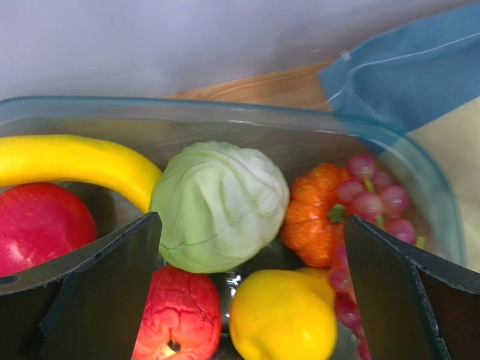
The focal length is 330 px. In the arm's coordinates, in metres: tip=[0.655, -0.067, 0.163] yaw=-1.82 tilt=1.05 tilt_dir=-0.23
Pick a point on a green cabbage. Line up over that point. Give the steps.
Green cabbage: pixel (222, 193)
Where the gripper would land: (255, 228)
Gap right in the image: about -0.019 m
Gap up in the image: about 0.020 m
Image right, in the arm's axes = (cos(yaw), sin(yaw)) = (cos(-1.82), sin(-1.82)) = (-0.247, -0.969)
Image up, in the arm's axes = (-sin(yaw), cos(yaw)) = (0.969, -0.247)
Move = gap right * image right + gap up * image up = -0.019 * (-0.247, -0.969) + 0.020 * (0.969, -0.247) = (0.024, 0.013) m
New position = tip + move = (0.655, -0.067) + (0.024, 0.013) = (0.679, -0.054) m
Distance to move = sqrt(0.024^2 + 0.013^2) = 0.027 m
Lined up before the move (within 0.02 m)? 0.027 >= 0.02, so no
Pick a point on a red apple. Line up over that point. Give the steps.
Red apple: pixel (35, 224)
Where the gripper would land: (255, 228)
Gap right in the image: about -0.147 m
Gap up in the image: about 0.002 m
Image right, in the arm's axes = (cos(yaw), sin(yaw)) = (cos(-1.82), sin(-1.82)) = (-0.247, -0.969)
Image up, in the arm's axes = (-sin(yaw), cos(yaw)) = (0.969, -0.247)
Move = gap right * image right + gap up * image up = -0.147 * (-0.247, -0.969) + 0.002 * (0.969, -0.247) = (0.038, 0.142) m
New position = tip + move = (0.655, -0.067) + (0.038, 0.142) = (0.693, 0.075) m
Distance to move = sqrt(0.038^2 + 0.142^2) = 0.147 m
Lined up before the move (within 0.02 m)? 0.147 >= 0.02, so no
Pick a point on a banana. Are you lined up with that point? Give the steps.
Banana: pixel (13, 160)
Where the gripper would land: (255, 228)
Gap right in the image: about -0.161 m
Gap up in the image: about 0.042 m
Image right, in the arm's axes = (cos(yaw), sin(yaw)) = (cos(-1.82), sin(-1.82)) = (-0.247, -0.969)
Image up, in the arm's axes = (-sin(yaw), cos(yaw)) = (0.969, -0.247)
Move = gap right * image right + gap up * image up = -0.161 * (-0.247, -0.969) + 0.042 * (0.969, -0.247) = (0.080, 0.146) m
New position = tip + move = (0.655, -0.067) + (0.080, 0.146) = (0.735, 0.079) m
Distance to move = sqrt(0.080^2 + 0.146^2) = 0.166 m
Lined up (within 0.02 m)? 0.166 >= 0.02, so no
